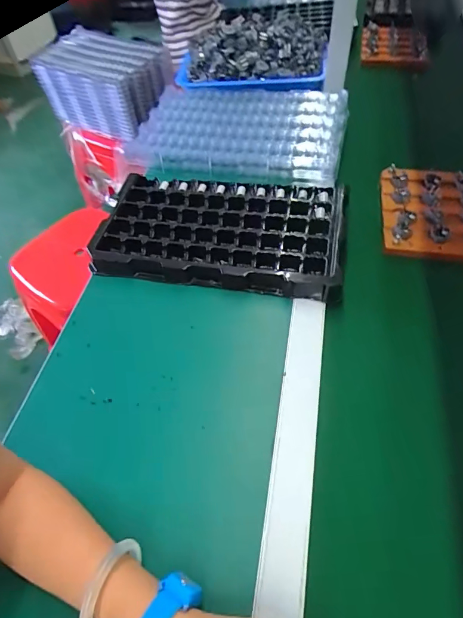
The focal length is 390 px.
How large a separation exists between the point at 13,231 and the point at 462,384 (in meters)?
1.756

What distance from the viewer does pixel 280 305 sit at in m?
0.502

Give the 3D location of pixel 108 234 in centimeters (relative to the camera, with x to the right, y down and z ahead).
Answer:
(-18.2, -11.0, 57.2)

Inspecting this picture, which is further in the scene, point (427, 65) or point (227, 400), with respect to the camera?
point (427, 65)

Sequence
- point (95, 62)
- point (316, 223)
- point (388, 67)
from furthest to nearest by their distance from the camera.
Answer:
point (95, 62)
point (388, 67)
point (316, 223)

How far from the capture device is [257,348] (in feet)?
1.552

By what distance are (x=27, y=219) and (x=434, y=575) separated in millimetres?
1878

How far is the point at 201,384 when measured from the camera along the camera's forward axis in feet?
1.492

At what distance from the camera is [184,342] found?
0.486 meters

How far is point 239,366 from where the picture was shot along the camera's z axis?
0.464m

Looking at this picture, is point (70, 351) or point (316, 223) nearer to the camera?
point (70, 351)

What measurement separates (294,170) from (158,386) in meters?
0.405

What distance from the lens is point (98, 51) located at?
1055 millimetres

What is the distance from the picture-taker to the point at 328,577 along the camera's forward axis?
399 millimetres

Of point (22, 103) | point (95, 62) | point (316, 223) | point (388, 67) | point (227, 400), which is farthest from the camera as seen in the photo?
point (22, 103)

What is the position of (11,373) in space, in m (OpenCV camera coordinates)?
(-0.708, 0.209, 1.245)

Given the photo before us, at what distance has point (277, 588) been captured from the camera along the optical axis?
33.3 centimetres

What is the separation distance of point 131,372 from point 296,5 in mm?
1104

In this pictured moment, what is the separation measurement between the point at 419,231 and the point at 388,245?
0.054 m

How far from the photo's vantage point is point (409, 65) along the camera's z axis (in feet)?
2.928

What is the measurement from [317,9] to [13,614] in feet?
4.122

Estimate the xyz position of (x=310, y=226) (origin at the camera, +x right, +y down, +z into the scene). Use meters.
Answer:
(0.114, -0.119, 0.557)

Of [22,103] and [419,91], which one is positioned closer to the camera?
[419,91]
